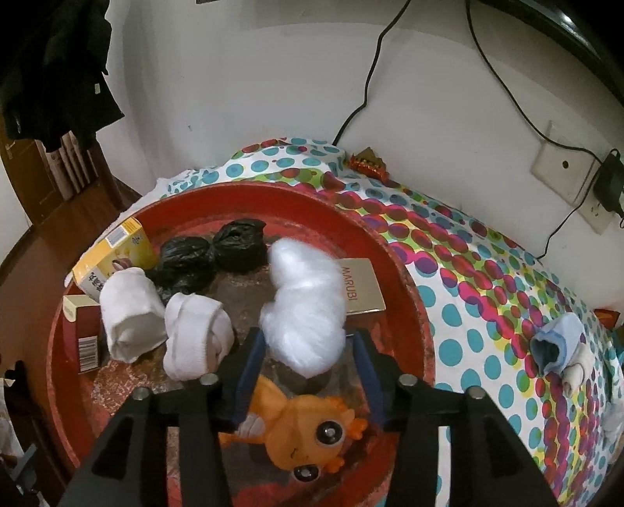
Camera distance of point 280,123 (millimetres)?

381

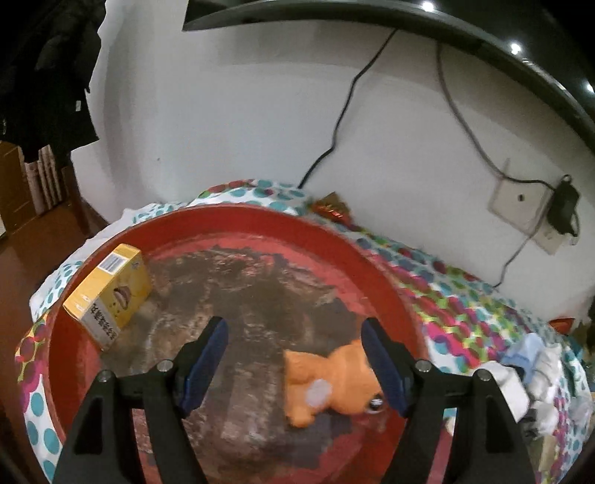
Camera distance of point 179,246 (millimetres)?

255

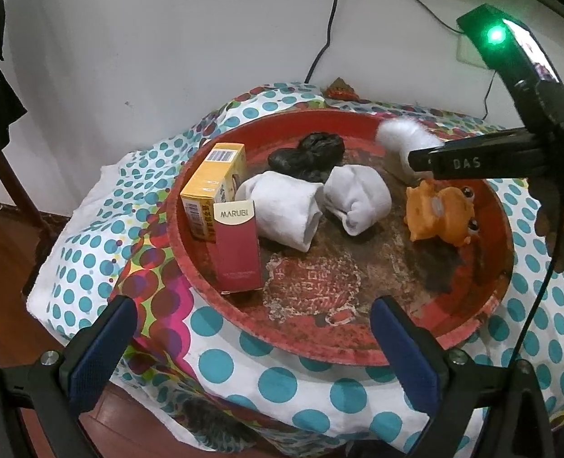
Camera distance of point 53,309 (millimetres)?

319

